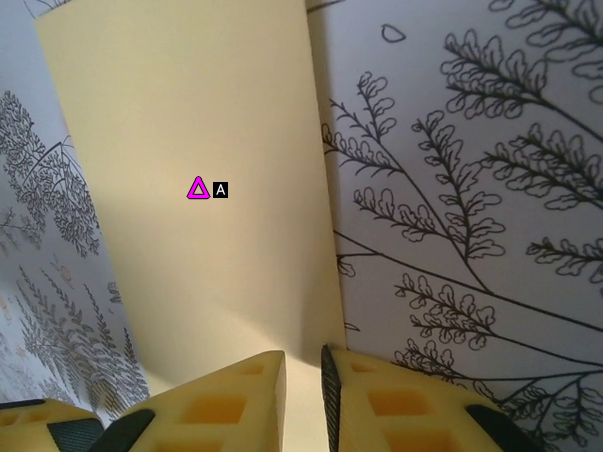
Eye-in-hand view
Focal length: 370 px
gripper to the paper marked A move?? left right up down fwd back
Left by 2.8 cm, up by 4.0 cm, forward by 2.1 cm
